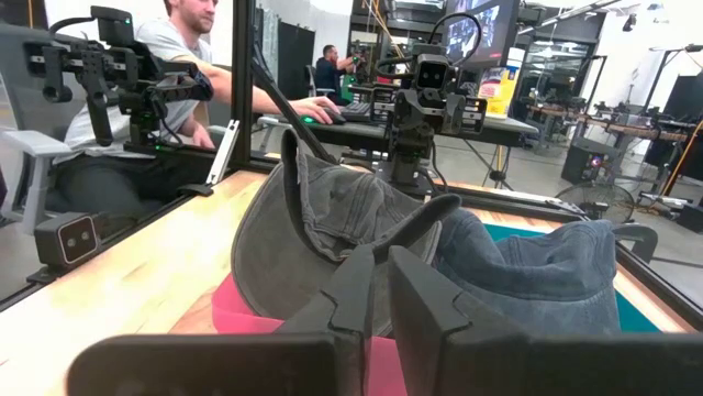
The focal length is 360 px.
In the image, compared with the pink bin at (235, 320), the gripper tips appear higher.
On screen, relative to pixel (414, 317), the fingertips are higher.
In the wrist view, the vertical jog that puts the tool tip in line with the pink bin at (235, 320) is 0.124 meters down.
